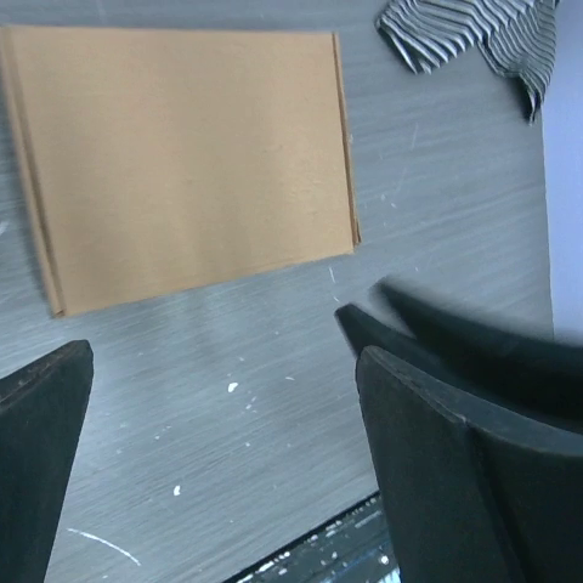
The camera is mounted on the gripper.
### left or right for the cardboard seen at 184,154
Left.

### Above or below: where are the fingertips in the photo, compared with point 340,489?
Above.

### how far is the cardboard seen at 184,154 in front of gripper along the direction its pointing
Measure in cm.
Approximately 20.9 cm.

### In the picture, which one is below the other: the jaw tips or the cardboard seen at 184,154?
The jaw tips.

